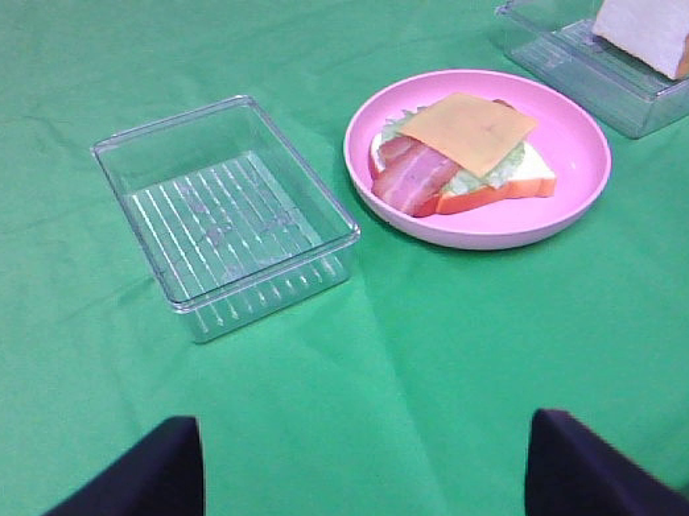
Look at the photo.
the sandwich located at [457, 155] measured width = 12.8 cm
